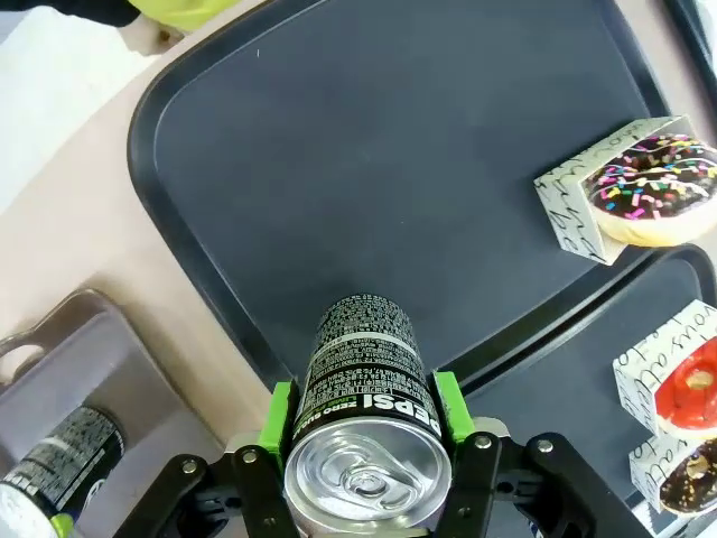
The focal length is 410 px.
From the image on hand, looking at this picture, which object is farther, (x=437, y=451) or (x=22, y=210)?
(x=22, y=210)

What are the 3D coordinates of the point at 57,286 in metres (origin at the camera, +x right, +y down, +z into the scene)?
(-0.217, 0.009, 0.238)

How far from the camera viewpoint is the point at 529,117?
226mm

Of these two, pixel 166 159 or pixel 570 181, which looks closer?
pixel 570 181

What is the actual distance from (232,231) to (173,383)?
116mm

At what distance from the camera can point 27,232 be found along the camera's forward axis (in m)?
0.227

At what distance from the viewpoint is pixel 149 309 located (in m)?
0.243

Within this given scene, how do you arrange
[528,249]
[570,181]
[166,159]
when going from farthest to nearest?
[528,249] > [166,159] > [570,181]

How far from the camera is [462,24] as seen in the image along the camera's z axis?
21.1cm

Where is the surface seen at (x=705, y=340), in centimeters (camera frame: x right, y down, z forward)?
(26.3, 5.0, 22.3)

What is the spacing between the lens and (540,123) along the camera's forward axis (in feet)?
0.745

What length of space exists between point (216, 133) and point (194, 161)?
0.021m

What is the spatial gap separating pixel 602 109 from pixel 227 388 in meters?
0.318

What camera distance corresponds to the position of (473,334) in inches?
10.08

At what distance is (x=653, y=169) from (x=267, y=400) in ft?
0.901

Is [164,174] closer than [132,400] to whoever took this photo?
Yes

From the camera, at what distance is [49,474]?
0.554 ft

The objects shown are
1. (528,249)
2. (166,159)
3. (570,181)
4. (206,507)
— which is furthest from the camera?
(528,249)

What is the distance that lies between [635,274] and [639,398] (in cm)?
9.4

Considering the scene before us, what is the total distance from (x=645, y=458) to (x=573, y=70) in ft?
1.099

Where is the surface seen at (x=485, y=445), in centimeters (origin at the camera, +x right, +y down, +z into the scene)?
(3.9, 5.2, 11.3)

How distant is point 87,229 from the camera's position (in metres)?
0.230

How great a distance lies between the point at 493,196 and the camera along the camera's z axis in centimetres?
23.6
